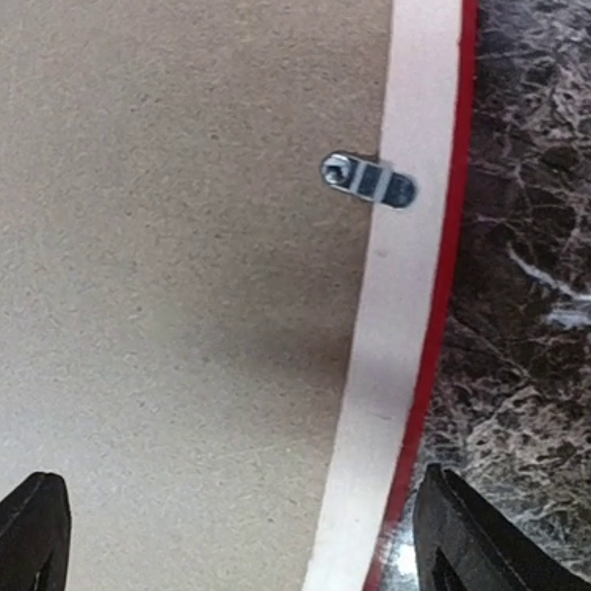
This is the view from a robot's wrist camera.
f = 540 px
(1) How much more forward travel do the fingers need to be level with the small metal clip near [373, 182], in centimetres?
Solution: The forward distance from the fingertips along the approach axis to the small metal clip near [373, 182] is 4.2 centimetres.
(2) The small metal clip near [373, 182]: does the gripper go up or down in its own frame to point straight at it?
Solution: In the gripper's frame, pointing straight at the small metal clip near [373, 182] requires the gripper to move up.
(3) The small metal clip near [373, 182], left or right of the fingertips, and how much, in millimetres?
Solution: The off-center distance of the small metal clip near [373, 182] from the gripper centerline is 28 millimetres right.
